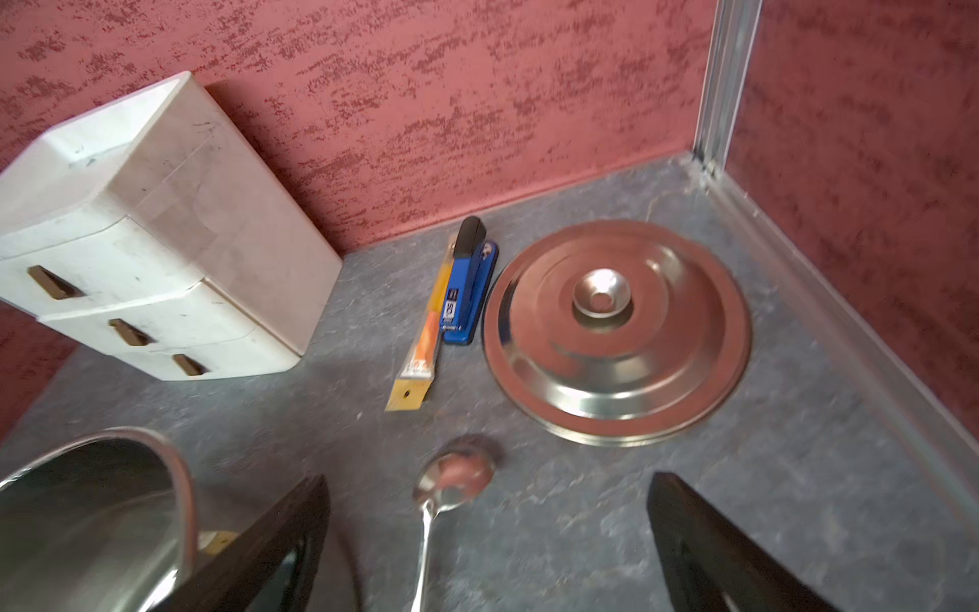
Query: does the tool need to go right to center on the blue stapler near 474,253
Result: No.
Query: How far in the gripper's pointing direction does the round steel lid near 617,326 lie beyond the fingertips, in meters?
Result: Around 0.231 m forward.
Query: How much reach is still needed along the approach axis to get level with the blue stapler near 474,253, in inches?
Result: Approx. 13.1 in.
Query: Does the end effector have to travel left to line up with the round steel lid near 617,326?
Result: No.
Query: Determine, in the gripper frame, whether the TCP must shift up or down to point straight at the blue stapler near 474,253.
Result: Move the gripper down.
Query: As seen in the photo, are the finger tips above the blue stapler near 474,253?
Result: No.
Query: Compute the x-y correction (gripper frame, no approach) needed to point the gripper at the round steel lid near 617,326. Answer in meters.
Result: Go 0.130 m right and 0.086 m down.
